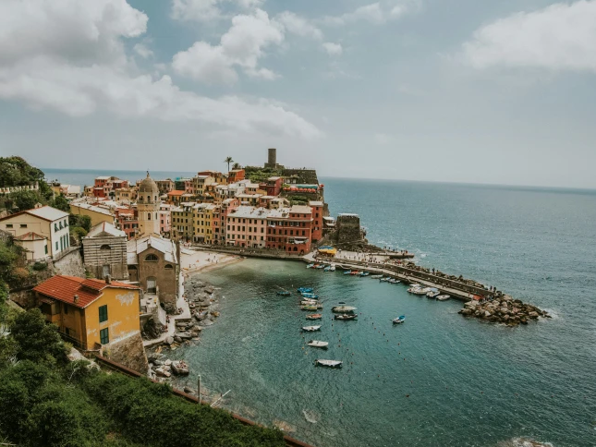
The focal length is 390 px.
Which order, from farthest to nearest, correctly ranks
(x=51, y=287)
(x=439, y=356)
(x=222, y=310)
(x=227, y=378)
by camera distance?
(x=222, y=310)
(x=439, y=356)
(x=227, y=378)
(x=51, y=287)

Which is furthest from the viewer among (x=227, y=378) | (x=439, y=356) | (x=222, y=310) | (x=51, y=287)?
(x=222, y=310)

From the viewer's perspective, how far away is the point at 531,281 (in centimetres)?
7566

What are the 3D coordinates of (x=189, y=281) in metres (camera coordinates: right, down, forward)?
(-17.91, 9.59, 63.06)

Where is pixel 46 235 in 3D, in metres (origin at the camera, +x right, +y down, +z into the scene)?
(-23.67, 1.11, 35.43)

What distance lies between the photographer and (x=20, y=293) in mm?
29560

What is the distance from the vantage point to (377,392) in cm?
3510

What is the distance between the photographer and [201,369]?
120ft

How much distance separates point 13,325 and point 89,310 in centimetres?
559

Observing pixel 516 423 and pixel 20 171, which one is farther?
pixel 20 171

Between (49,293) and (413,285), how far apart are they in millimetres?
54820

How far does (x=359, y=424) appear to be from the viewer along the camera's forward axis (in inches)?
1192

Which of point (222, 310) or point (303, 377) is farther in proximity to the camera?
point (222, 310)

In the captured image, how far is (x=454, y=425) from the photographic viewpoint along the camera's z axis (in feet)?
102

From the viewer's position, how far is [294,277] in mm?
70887

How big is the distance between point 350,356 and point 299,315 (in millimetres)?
12325

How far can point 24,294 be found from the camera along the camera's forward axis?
2978 cm

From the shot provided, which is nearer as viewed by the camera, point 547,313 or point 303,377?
point 303,377

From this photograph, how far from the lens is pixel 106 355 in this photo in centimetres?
2831

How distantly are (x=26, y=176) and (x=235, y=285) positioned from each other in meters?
35.3

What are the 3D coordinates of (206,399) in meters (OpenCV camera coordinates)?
(-7.61, 14.61, 31.63)

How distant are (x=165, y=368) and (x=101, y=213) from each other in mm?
29423

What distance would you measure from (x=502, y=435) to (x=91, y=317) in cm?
3231
